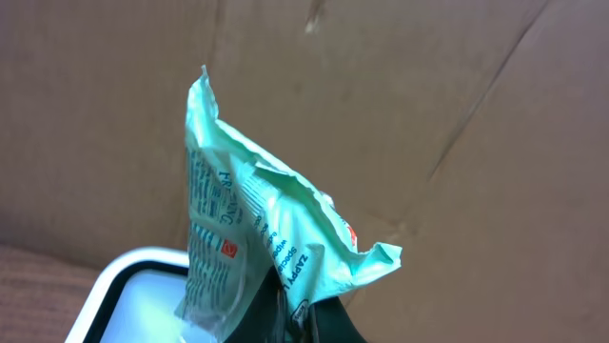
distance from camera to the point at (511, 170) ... 7.2 in
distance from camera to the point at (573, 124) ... 6.5 in
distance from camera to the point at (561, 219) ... 7.7 in
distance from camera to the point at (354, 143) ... 7.2 in
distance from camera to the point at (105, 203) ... 8.8 in
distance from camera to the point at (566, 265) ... 8.4 in
